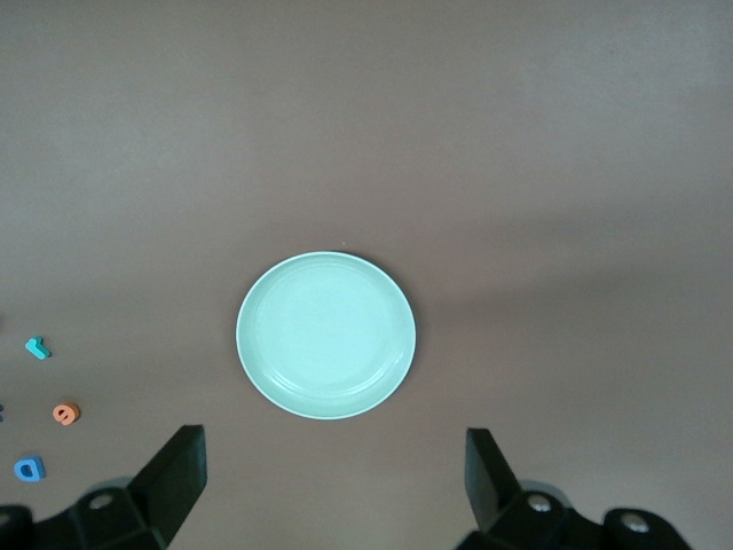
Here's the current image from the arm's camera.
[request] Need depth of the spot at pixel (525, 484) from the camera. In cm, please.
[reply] The camera is 56.3 cm from the spot at pixel (525, 484).
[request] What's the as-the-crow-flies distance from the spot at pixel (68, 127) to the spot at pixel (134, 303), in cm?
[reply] About 19.6 cm apart.
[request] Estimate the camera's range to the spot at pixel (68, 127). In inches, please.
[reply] Estimated at 17.9 in.
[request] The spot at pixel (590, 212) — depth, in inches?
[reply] Roughly 18.9 in.
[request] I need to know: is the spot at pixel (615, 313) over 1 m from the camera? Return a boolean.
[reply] False
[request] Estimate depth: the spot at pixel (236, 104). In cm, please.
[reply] Maybe 45.2 cm.
